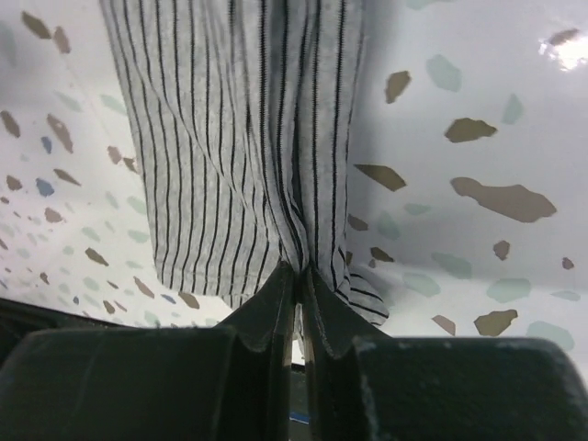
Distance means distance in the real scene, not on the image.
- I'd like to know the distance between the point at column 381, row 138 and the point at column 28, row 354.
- ~108 millimetres
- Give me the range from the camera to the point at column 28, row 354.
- ~33 millimetres
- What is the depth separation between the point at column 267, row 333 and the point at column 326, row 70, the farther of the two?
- ~30 millimetres
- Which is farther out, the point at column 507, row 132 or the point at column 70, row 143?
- The point at column 70, row 143
